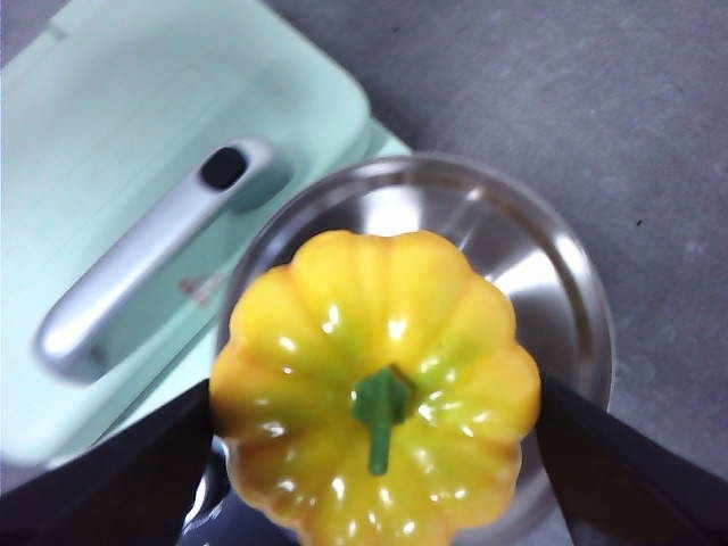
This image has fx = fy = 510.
the spot at pixel x=433, y=69 farther than the spot at pixel x=667, y=477 by (cm): 30.2
point-to-point distance the spot at pixel x=449, y=188–the spot at pixel x=667, y=477 (cm): 15.2
greater camera distance (the spot at pixel x=449, y=188, the spot at pixel x=521, y=130): spot at pixel x=521, y=130
sensor-to-spot at pixel x=706, y=140 distance (cm): 36.9
camera range to the spot at pixel x=431, y=420 (cm): 10.0
